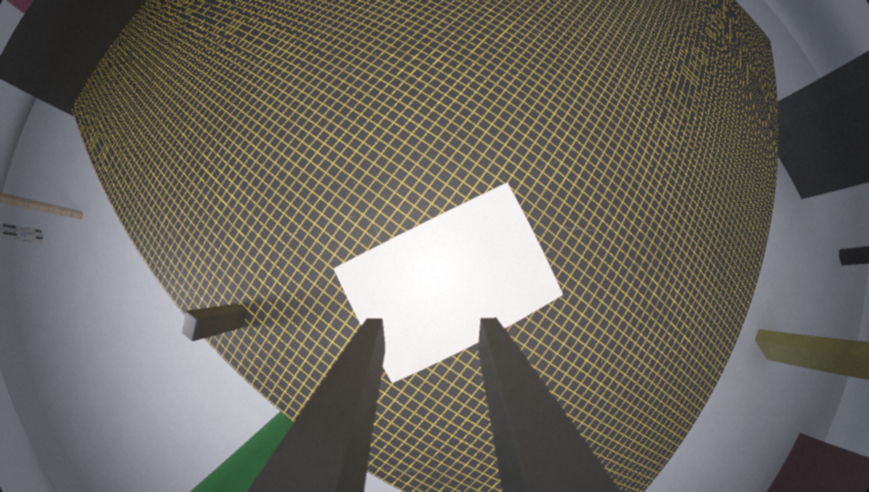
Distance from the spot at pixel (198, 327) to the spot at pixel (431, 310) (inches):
6.3
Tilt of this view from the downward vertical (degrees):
5
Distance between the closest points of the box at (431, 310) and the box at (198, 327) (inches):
4.1
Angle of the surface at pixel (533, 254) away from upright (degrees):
90
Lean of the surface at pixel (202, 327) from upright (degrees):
0
